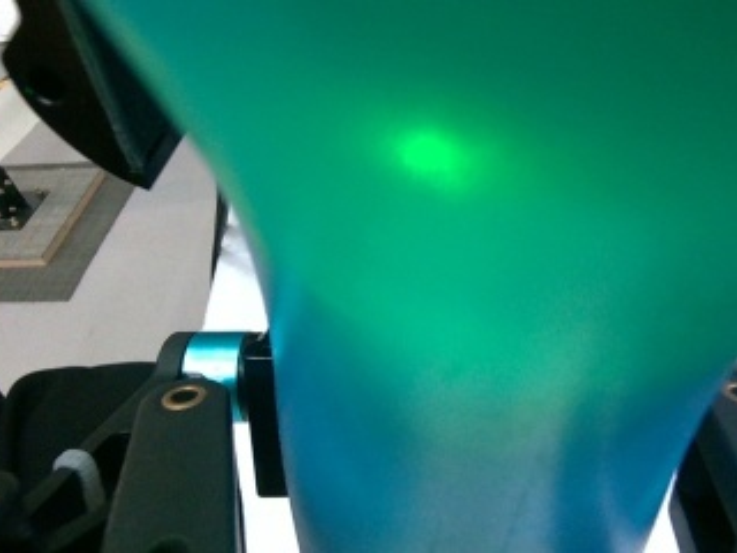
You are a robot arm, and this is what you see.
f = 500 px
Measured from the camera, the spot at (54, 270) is 1.48 metres away.
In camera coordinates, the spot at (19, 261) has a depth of 1.49 metres.
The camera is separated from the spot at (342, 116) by 0.05 metres.
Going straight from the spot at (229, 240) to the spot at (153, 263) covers 1.28 metres.
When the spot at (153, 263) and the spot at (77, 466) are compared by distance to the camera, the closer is the spot at (77, 466).
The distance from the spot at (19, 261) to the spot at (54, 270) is 0.11 metres.
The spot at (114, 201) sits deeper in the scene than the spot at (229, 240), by 1.40 metres.
